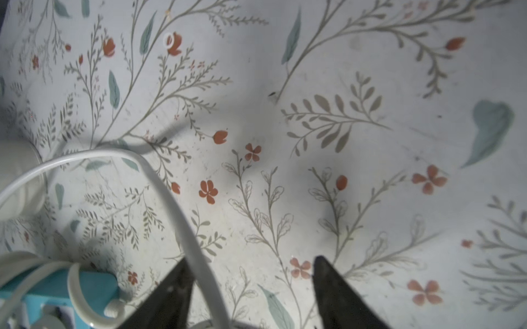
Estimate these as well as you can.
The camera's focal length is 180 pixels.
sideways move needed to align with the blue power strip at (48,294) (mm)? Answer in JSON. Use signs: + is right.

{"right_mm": -184}

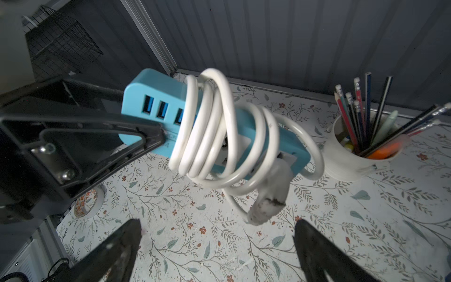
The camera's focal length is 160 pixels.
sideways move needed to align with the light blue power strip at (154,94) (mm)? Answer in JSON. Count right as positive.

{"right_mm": -43}

